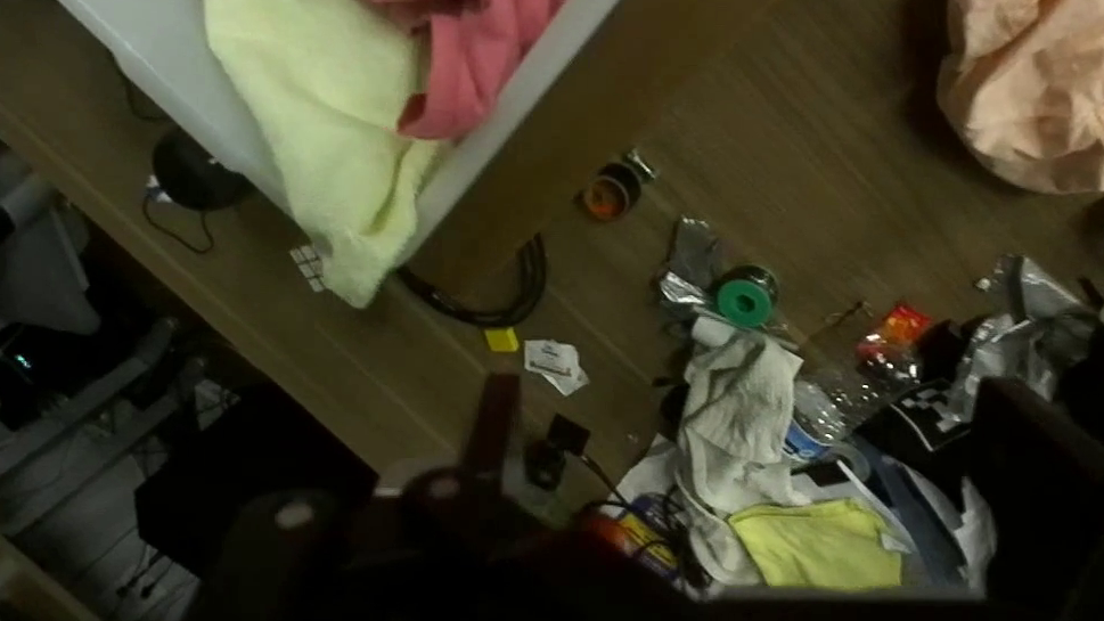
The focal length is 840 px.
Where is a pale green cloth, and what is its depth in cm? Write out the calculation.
Position in the image: (321, 64)
Endpoints: (242, 96), (392, 24)
Span in the image = √((392 - 242)² + (96 - 24)²) = 166 px
Actual span ≈ 8.1 cm
Depth = focal length × actual span / span in the image = 840 × 8.1 / 166 = 41.0 cm
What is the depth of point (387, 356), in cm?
105.0
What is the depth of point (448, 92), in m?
0.34
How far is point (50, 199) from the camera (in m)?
1.64
